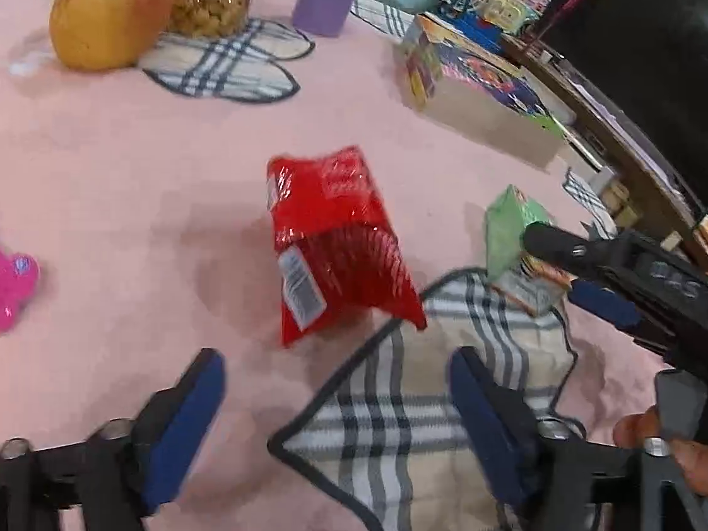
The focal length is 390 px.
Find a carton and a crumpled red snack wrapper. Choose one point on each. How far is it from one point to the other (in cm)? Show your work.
Carton: at (507, 222), depth ≈ 23.7 cm
Crumpled red snack wrapper: at (337, 241), depth ≈ 14.1 cm
Difference across the image ≈ 11.4 cm
Depth difference = 23.7 − 14.1 = 9.6 cm
Distance = √(difference across the image² + depth difference²) = √(11.4² + 9.6²) = 14.9 cm
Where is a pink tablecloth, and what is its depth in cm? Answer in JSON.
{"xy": [100, 166], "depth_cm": 17.0}
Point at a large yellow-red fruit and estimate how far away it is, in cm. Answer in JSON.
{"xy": [110, 17], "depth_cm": 18.2}
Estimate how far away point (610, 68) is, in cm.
115.8
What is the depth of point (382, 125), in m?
0.30
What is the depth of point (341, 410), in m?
0.14
